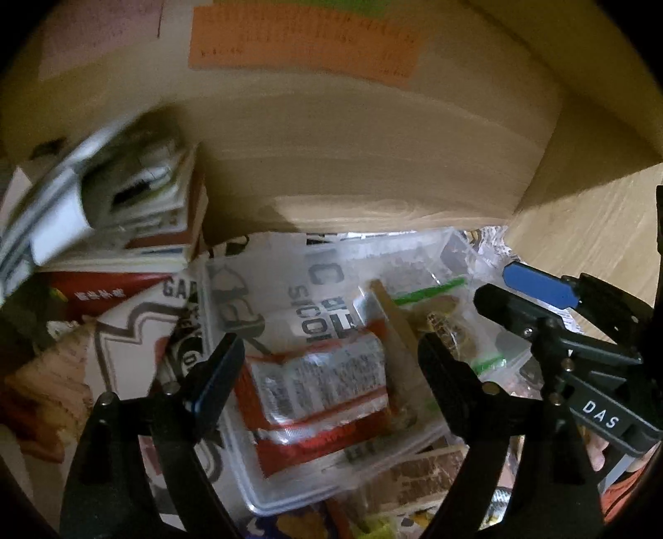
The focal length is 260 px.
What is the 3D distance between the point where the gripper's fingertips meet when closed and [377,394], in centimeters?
6.5

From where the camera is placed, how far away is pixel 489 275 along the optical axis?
22.1 cm

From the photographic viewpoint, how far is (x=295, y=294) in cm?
25.2

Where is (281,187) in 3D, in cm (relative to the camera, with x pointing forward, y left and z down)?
(25.2, 5.2, -8.3)

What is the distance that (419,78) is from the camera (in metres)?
0.193

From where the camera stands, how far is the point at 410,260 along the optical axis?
32.7 cm

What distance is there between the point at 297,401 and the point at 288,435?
24 mm

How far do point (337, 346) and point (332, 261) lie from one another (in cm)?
14.8

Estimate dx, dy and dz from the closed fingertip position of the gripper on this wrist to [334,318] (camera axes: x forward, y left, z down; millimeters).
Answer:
(108, -2, 13)

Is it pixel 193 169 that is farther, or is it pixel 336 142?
pixel 336 142

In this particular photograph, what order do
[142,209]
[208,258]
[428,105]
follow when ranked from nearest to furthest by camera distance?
[142,209] → [208,258] → [428,105]

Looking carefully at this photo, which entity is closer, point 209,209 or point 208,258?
point 208,258

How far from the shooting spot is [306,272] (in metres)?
0.277

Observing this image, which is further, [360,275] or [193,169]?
[360,275]

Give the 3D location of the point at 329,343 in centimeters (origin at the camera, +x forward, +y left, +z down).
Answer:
(17.1, 0.2, 5.2)

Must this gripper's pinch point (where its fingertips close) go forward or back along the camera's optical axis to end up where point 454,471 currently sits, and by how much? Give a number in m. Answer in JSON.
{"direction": "back", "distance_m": 0.024}

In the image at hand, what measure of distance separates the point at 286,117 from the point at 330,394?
0.736 feet

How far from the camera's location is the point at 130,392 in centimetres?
13.0

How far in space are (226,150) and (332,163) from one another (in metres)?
0.107

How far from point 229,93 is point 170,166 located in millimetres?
98

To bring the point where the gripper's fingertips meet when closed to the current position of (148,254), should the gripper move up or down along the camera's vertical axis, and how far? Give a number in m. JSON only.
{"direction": "up", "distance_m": 0.044}

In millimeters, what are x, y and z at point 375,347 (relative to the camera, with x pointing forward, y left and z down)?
(172, -30, 56)

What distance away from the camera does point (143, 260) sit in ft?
0.460

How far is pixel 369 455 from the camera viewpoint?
6.06 inches

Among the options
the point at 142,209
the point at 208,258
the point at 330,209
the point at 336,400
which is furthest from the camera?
the point at 330,209

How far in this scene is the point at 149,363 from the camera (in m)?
0.135

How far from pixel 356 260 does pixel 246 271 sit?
5.58 inches
